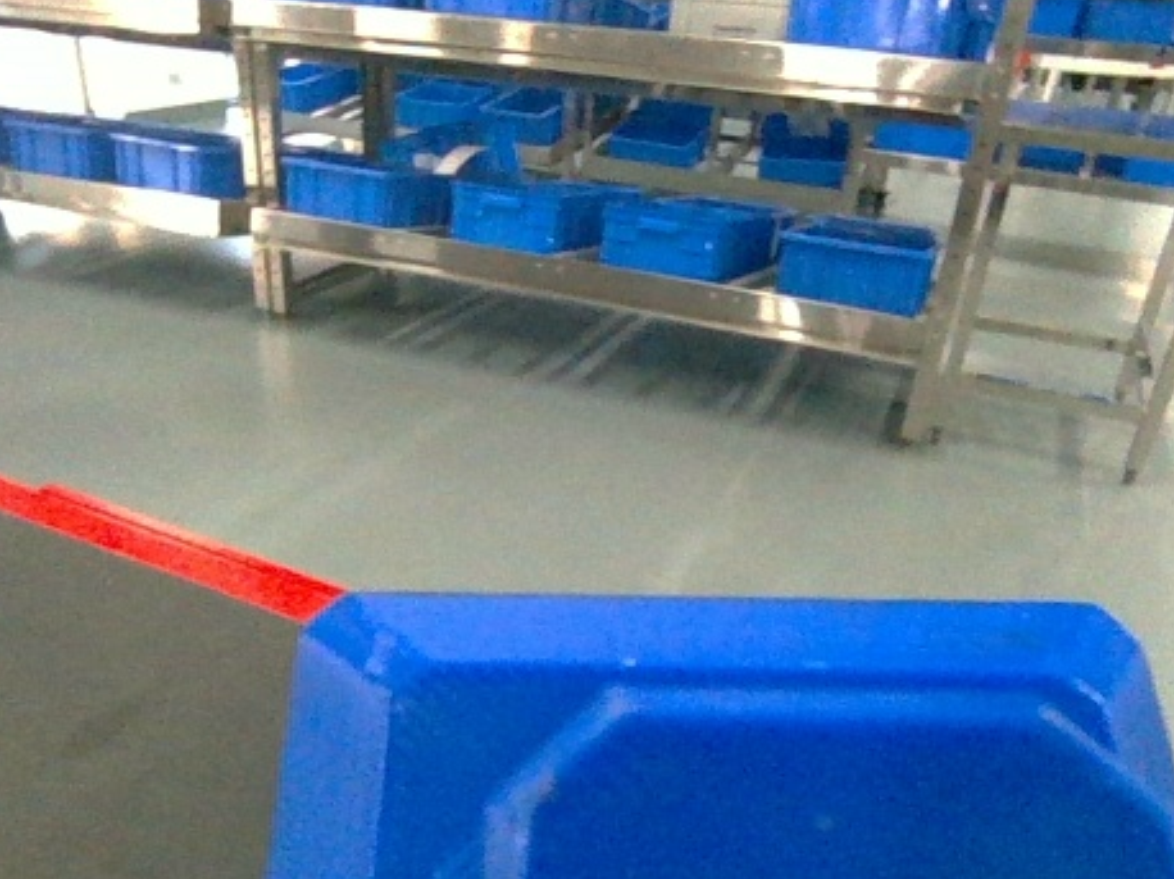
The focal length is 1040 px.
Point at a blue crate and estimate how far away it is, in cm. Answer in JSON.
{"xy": [849, 8], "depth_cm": 221.1}
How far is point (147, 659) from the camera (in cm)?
45.4
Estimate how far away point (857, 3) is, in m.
2.204
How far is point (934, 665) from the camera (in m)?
0.073
